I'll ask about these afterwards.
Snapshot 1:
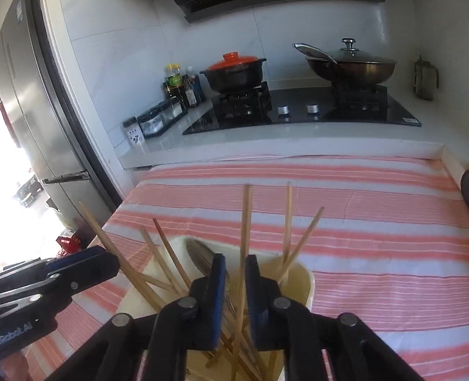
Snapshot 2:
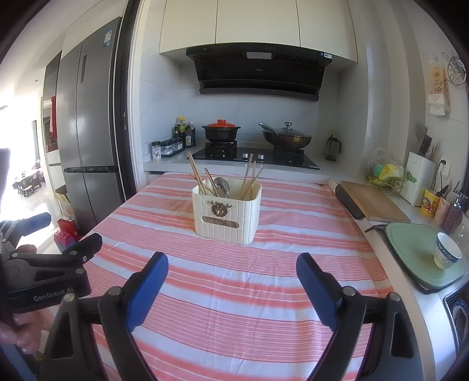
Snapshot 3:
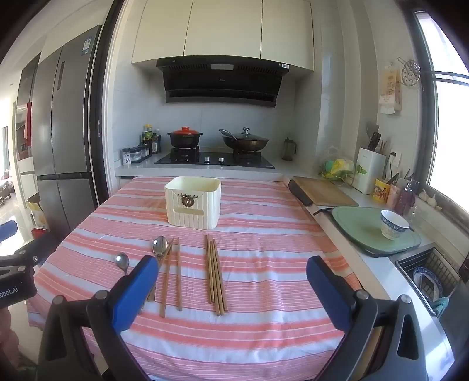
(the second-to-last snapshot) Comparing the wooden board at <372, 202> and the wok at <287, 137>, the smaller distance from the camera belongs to the wooden board.
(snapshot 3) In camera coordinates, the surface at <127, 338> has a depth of 20.2 centimetres.
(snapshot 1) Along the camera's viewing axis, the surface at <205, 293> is 8.6 centimetres out.
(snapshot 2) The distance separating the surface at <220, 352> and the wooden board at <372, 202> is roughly 65.4 centimetres.
